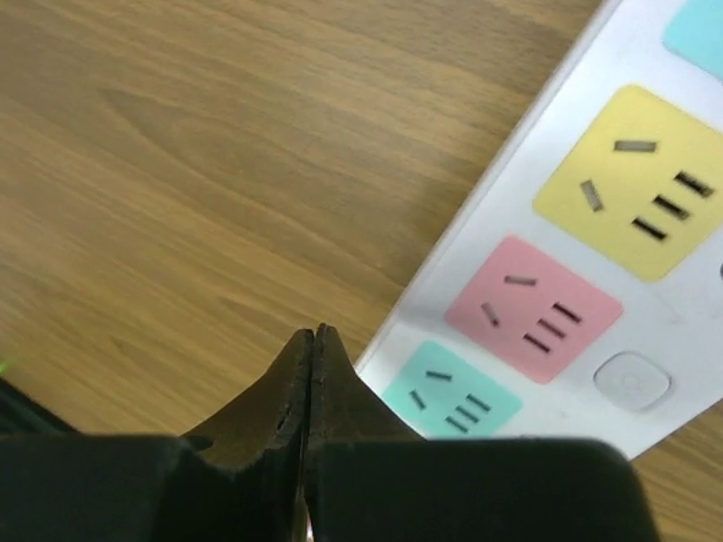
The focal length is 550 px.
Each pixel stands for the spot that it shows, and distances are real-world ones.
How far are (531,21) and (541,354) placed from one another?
8.9 cm

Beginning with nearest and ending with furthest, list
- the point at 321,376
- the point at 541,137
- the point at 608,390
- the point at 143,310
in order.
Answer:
the point at 321,376 → the point at 541,137 → the point at 608,390 → the point at 143,310

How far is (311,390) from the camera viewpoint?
0.324 ft

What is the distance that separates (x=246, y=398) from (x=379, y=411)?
2.4 centimetres

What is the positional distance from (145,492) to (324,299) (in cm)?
18.0

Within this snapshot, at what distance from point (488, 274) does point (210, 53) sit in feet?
0.381

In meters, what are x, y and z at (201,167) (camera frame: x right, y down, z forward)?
(-0.061, -0.039, 0.205)

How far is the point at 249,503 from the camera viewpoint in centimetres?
4.7

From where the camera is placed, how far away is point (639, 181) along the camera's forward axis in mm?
124

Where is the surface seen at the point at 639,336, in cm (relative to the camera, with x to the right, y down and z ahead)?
(7.0, 1.7, 14.1)

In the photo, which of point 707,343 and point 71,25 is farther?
point 71,25

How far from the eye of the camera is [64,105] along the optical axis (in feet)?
0.718

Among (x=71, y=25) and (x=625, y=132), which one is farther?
(x=71, y=25)

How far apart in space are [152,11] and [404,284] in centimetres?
12.7

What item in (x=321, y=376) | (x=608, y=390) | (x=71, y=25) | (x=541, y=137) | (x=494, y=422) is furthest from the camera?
(x=71, y=25)

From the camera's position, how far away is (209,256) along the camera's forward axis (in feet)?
0.741

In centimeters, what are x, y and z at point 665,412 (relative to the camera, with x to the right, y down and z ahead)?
(8.1, 3.8, 14.8)

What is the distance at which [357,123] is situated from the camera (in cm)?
17.1

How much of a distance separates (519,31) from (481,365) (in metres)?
0.093

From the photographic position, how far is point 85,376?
0.318m

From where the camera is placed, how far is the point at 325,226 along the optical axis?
195 mm

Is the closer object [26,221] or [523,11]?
[523,11]

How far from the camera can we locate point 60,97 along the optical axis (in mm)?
217
